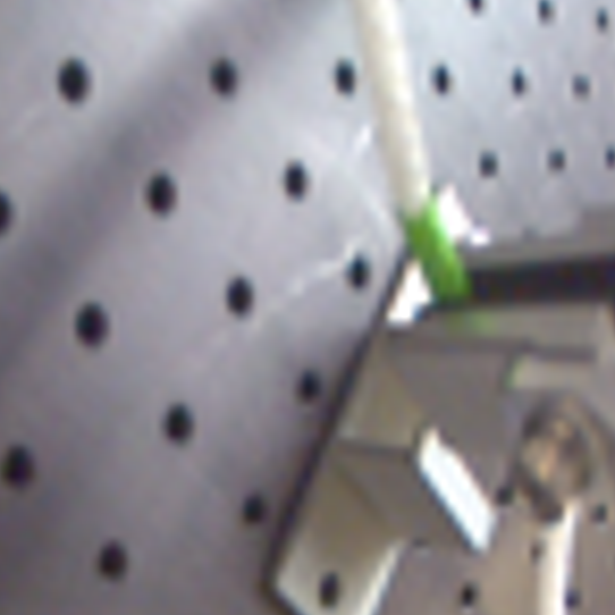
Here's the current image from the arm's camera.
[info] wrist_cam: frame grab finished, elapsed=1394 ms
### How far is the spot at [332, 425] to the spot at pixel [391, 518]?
The distance is about 22 mm.

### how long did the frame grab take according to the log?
the frame grab took 1394 ms.

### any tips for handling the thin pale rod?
grip it gently and avoid bending it

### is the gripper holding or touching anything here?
no gripper clearly in view, so can't tell

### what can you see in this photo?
a surface with rows of holes, a pale rod with a green part, some metal-looking parts

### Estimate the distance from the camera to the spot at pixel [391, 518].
Roughly 205 mm from the viewpoint.

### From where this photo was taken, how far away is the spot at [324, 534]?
Somewhere near 195 mm.

